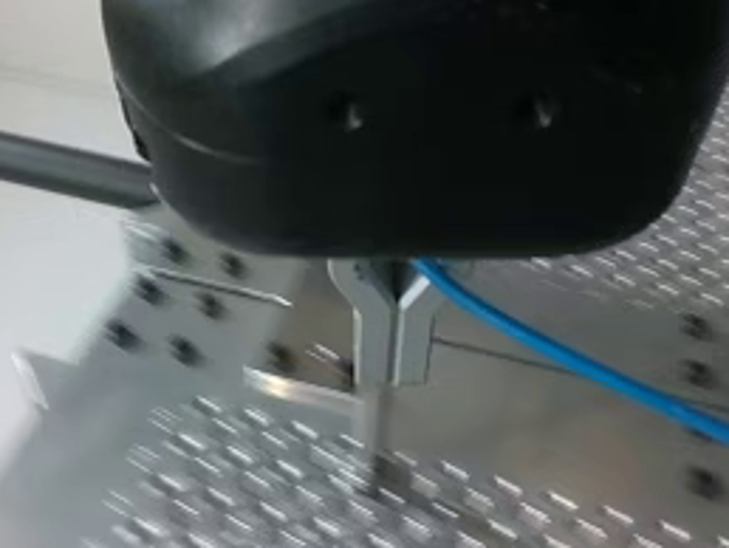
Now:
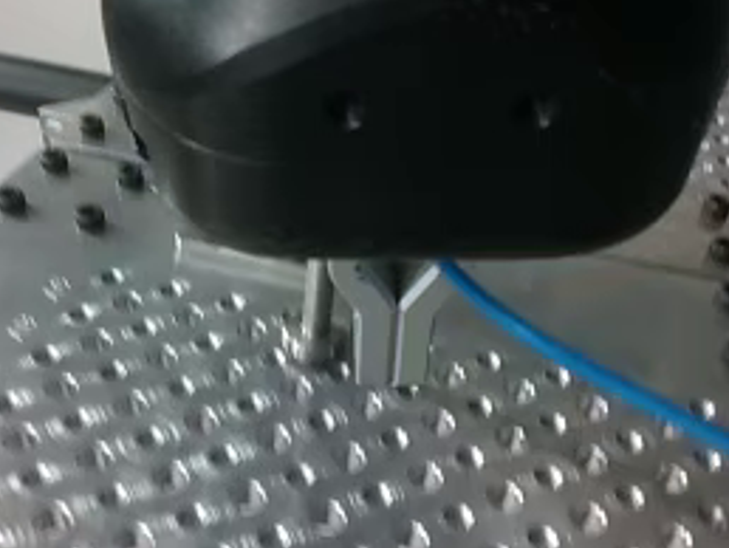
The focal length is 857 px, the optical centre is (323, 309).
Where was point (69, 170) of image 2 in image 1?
[163, 301]
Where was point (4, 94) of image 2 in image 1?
[83, 185]
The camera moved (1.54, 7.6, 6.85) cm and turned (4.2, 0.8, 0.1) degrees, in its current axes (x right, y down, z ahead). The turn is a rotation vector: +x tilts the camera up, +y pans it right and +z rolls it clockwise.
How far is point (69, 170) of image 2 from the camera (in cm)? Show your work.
Match in image 1: (163, 301)
Lens distortion: small
Corrected for the turn = (163, 301) rotated by (-4.2, -0.8, -0.1) degrees = (150, 364)
Parallax in y = 364 - 170 = 194 px
Pixels from centre = 364 - 309 = 55 px
Depth = (focal length * move down - pixels from centre * move ahead) / parallax = (857 * 7.6 - 55 * 6.85) / 194 = (6513.2 - 376.75) / 194 = 6136.45 / 194 = 31.6 cm
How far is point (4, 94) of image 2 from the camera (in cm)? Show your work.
Match in image 1: (83, 185)
Lens distortion: small
Corrected for the turn = (83, 185) rotated by (-4.2, -0.8, -0.1) degrees = (72, 249)
Parallax in y = 249 - 94 = 155 px
Pixels from centre = 249 - 309 = -60 px
Depth = (focal length * move down - pixels from centre * move ahead) / parallax = (857 * 7.6 - (-60) * 6.85) / 155 = (6513.2 - (-411)) / 155 = 6924.2 / 155 = 44.7 cm
